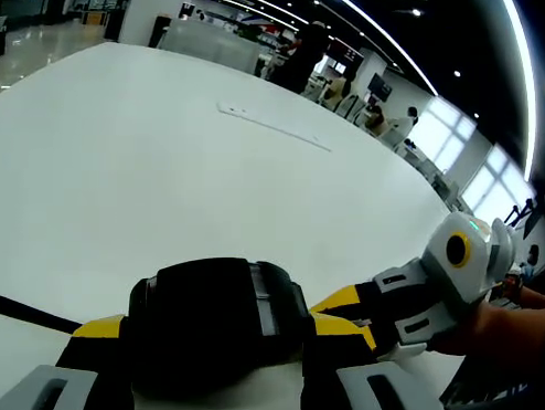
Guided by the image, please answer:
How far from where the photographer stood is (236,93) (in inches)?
20.93

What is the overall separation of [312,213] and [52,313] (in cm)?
28.8

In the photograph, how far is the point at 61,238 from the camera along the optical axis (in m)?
0.12

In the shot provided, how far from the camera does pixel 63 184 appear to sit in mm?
149

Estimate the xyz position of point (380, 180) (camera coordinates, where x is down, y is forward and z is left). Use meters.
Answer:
(-0.060, 0.551, -0.278)

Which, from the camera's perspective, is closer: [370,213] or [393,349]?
[393,349]

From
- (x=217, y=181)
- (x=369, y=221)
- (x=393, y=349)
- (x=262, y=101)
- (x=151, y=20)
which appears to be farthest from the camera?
(x=151, y=20)

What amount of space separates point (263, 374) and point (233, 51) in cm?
118.7

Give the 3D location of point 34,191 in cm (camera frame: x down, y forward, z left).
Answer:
(-1.2, 12.6, 20.8)

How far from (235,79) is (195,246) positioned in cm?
63.7

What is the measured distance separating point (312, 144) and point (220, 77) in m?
0.34

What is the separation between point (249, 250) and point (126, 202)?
12.0cm

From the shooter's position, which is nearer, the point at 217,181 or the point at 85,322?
the point at 85,322

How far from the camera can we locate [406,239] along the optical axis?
1.300 feet

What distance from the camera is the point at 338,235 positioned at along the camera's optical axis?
290 millimetres

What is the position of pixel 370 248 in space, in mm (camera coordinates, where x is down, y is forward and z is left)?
(60, 308, -141)

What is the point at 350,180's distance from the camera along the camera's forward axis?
0.44 metres

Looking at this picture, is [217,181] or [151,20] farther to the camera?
[151,20]

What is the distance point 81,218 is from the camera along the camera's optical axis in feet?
0.46

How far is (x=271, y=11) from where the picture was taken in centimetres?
410.0

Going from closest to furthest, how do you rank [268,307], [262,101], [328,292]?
[268,307], [328,292], [262,101]

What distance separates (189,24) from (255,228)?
3.605 ft

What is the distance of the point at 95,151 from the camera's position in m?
0.20
